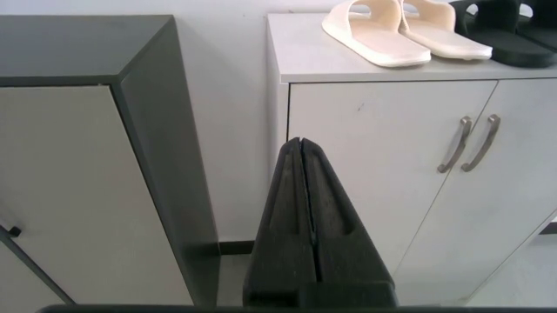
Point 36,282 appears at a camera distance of 22.4 inches.
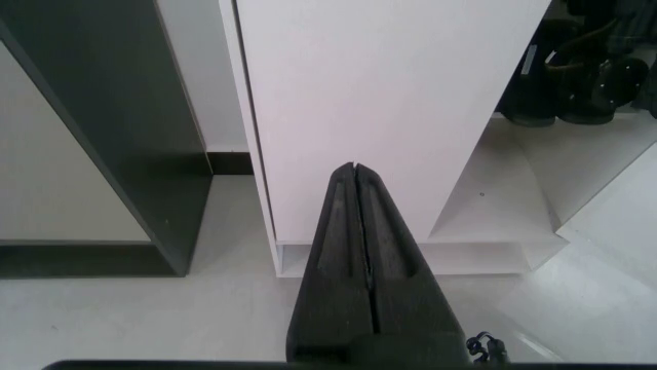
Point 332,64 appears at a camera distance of 12.7 inches.
